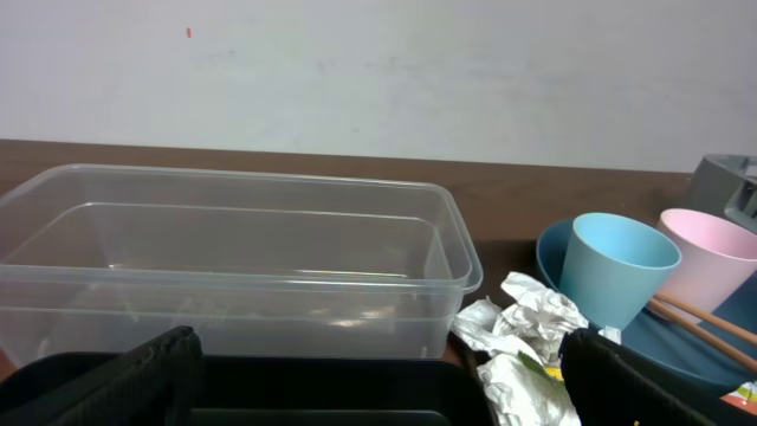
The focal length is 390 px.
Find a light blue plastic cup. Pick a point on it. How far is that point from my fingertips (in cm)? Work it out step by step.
Where the fingertips would meet: at (377, 349), depth: about 9.5 cm
Light blue plastic cup: at (613, 283), depth: about 28.2 cm
Forward = object depth - fingertip depth = 28.2 - 9.5 = 18.7 cm
Right of the fingertips: about 17.3 cm
Down from the fingertips: about 1.8 cm
Distance = sqrt(forward^2 + right^2 + down^2) = sqrt(18.7^2 + 17.3^2 + 1.8^2) = 25.5 cm
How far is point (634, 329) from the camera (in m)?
0.33
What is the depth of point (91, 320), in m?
0.23
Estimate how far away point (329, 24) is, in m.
0.51
